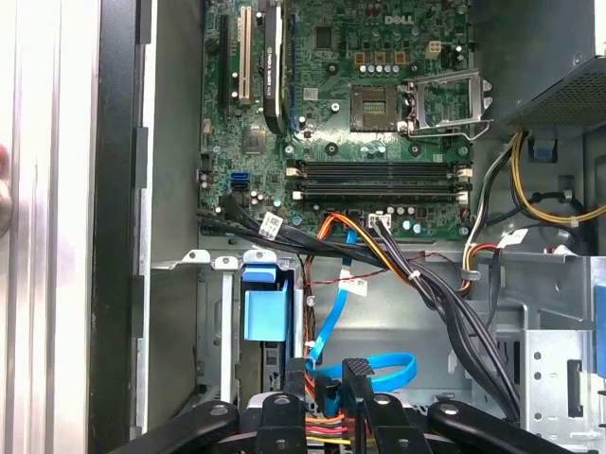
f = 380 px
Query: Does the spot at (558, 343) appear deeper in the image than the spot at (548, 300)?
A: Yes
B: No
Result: B
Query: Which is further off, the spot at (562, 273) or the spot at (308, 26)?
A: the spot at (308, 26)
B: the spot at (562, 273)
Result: A
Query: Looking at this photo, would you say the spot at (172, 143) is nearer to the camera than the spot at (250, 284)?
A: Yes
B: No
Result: B
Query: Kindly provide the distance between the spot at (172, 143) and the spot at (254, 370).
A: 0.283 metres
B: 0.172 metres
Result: B
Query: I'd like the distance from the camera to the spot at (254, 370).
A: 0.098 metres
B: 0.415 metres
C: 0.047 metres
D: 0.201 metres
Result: D
